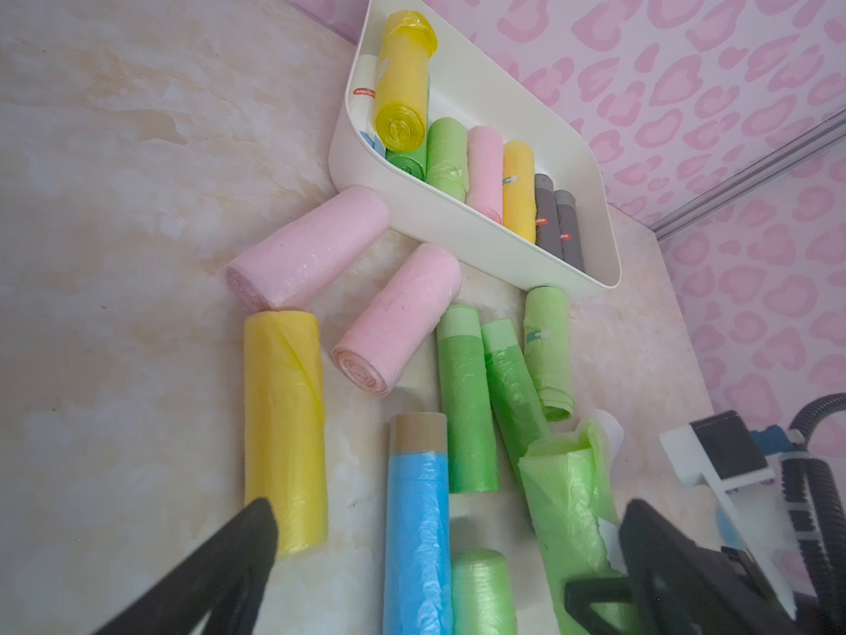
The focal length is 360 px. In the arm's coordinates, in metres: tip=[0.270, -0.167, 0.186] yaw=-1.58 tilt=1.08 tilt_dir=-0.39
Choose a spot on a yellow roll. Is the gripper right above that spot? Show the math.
Yellow roll: at (284, 402)
Going straight down, the gripper lands at: (307, 520)
Error right in the image ≈ -0.024 m
Error up in the image ≈ 0.057 m
Image right, in the arm's axes = (cos(yaw), sin(yaw)) = (cos(-1.58), sin(-1.58)) = (-0.009, -1.000)
Image up, in the arm's axes = (-sin(yaw), cos(yaw)) = (1.000, -0.009)
Move = error right × image right + error up × image up = -0.024 × (-0.009, -1.000) + 0.057 × (1.000, -0.009) = (0.057, 0.023) m
Target = tip + move = (0.270, -0.167) + (0.057, 0.023) = (0.327, -0.144) m
Distance to move = √(0.057² + 0.023²) = 0.061 m
Lined up (within 0.02 m)? 0.061 ≥ 0.02, so no
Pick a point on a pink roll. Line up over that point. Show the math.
Pink roll: at (277, 276)
Going straight down, the gripper lands at: (307, 520)
Error right in the image ≈ -0.043 m
Error up in the image ≈ 0.130 m
Image right, in the arm's axes = (cos(yaw), sin(yaw)) = (cos(-1.58), sin(-1.58)) = (-0.009, -1.000)
Image up, in the arm's axes = (-sin(yaw), cos(yaw)) = (1.000, -0.009)
Move = error right × image right + error up × image up = -0.043 × (-0.009, -1.000) + 0.130 × (1.000, -0.009) = (0.130, 0.042) m
Target = tip + move = (0.270, -0.167) + (0.130, 0.042) = (0.400, -0.125) m
Distance to move = √(0.130² + 0.042²) = 0.137 m
Already lined up (within 0.02 m)? 0.137 ≥ 0.02, so no
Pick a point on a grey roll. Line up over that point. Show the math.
Grey roll: at (549, 234)
Going straight down, the gripper lands at: (307, 520)
Error right in the image ≈ 0.238 m
Error up in the image ≈ 0.291 m
Image right, in the arm's axes = (cos(yaw), sin(yaw)) = (cos(-1.58), sin(-1.58)) = (-0.009, -1.000)
Image up, in the arm's axes = (-sin(yaw), cos(yaw)) = (1.000, -0.009)
Move = error right × image right + error up × image up = 0.238 × (-0.009, -1.000) + 0.291 × (1.000, -0.009) = (0.289, -0.241) m
Target = tip + move = (0.270, -0.167) + (0.289, -0.241) = (0.559, -0.408) m
Distance to move = √(0.289² + (-0.241)²) = 0.376 m
Already lined up (within 0.02 m)? 0.376 ≥ 0.02, so no
